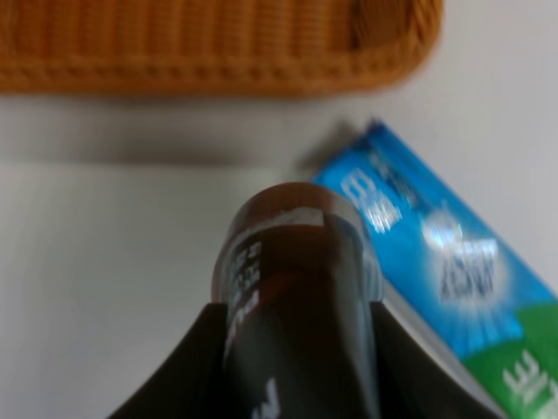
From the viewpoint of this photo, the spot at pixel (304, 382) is 7.5 cm away.
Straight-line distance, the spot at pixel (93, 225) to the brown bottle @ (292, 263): 27.2 cm.
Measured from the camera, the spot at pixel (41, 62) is 26.1 cm away.
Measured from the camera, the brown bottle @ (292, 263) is 9.5 cm away.
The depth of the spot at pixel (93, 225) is 33.9 cm.
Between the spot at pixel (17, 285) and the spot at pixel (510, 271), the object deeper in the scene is the spot at pixel (17, 285).
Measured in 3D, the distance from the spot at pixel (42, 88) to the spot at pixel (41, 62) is 1.4 cm.
